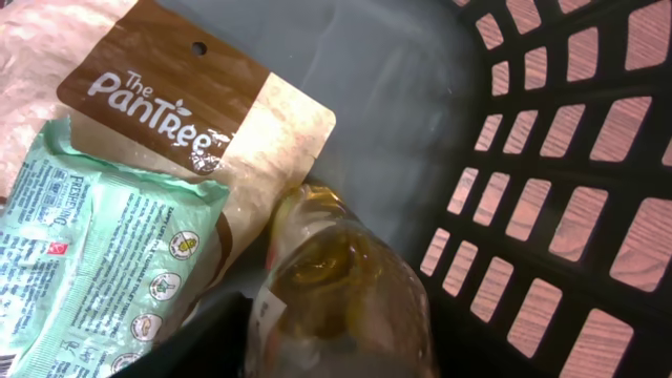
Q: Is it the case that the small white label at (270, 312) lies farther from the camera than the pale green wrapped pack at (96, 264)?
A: No.
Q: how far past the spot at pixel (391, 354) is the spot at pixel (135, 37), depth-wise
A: 9.1 centimetres.
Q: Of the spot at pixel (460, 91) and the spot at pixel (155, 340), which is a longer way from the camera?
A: The spot at pixel (460, 91).
